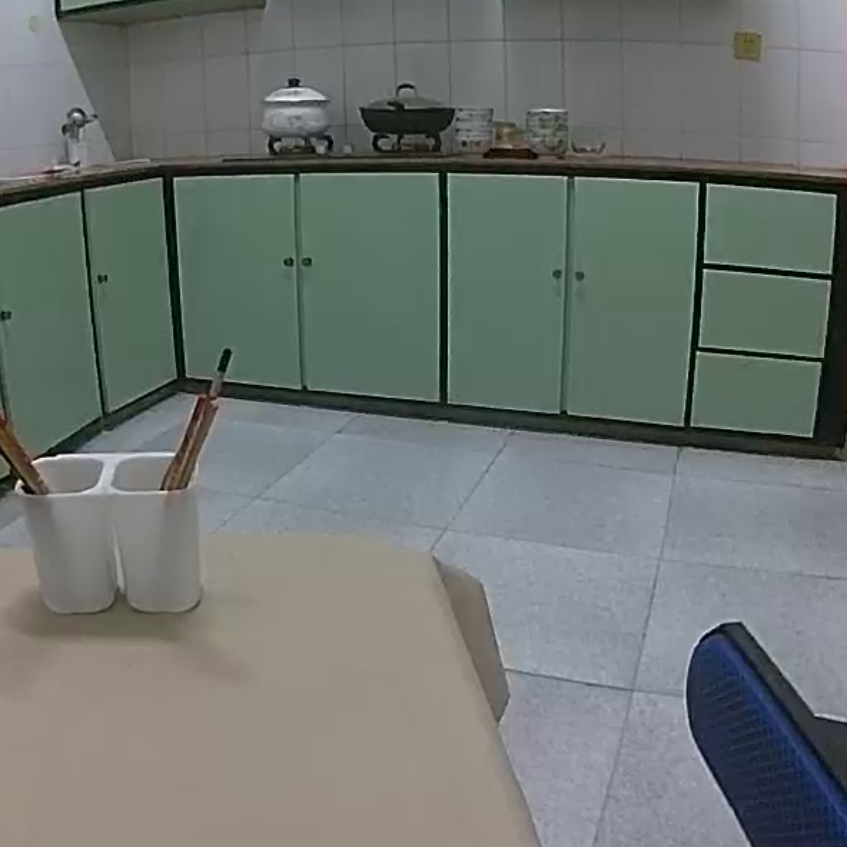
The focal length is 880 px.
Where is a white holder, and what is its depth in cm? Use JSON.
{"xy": [155, 528], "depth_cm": 69.8}
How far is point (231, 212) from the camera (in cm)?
273.6
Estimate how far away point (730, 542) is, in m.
1.815
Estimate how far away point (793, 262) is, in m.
2.090
